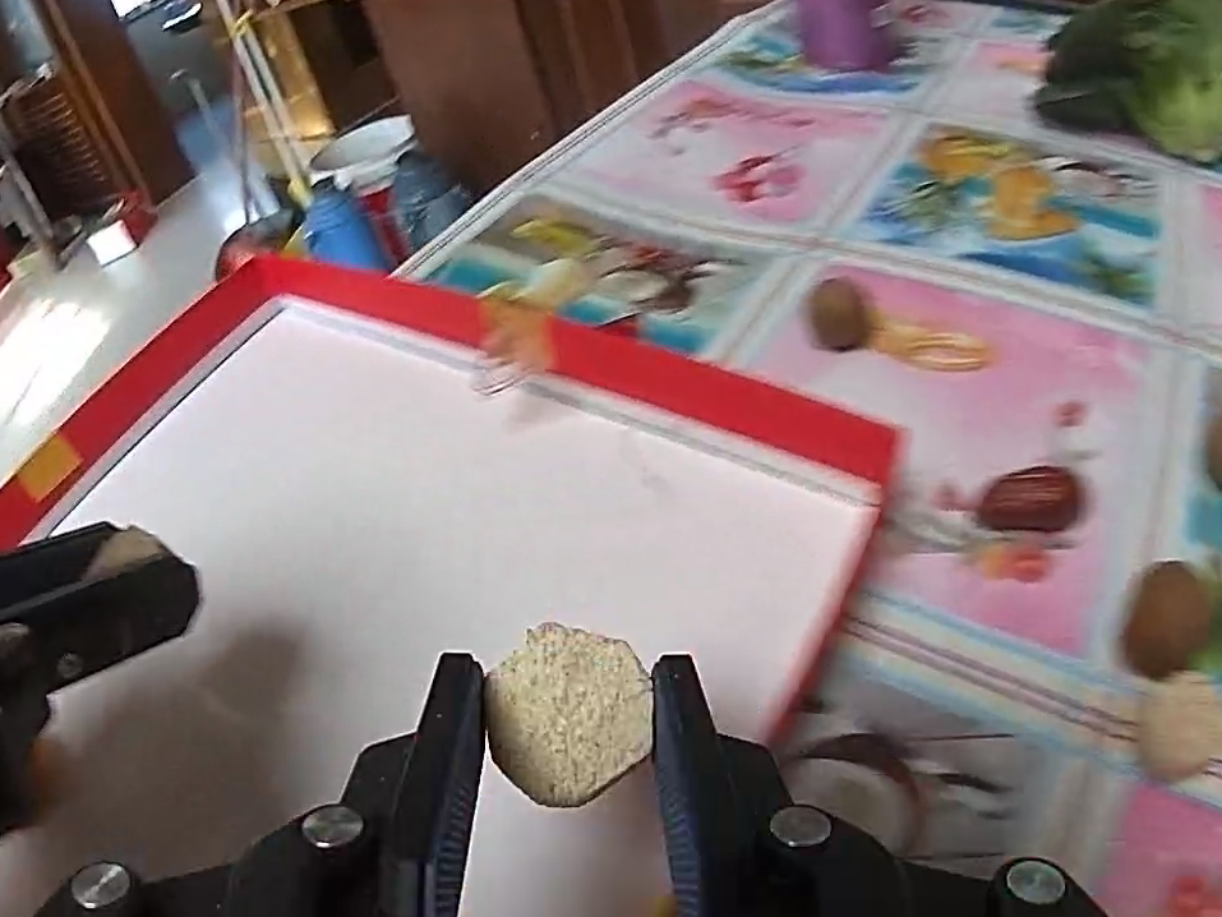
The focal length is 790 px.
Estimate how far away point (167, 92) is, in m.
3.425
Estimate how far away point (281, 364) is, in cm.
29.0
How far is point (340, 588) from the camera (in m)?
0.210
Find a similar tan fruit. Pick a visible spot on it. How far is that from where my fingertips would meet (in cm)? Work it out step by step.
Where the fingertips would meet: at (572, 689), depth ≈ 12.9 cm
Similar tan fruit: at (570, 728), depth ≈ 11.5 cm
Forward = object depth − fingertip depth = 11.5 − 12.9 = -1.4 cm
Right of the fingertips ≈ 0.0 cm
Down from the fingertips ≈ 0.2 cm
Straight-line distance = √(forward² + right² + down²) = √((-1.4)² + 0.0² + 0.2²) = 1.4 cm
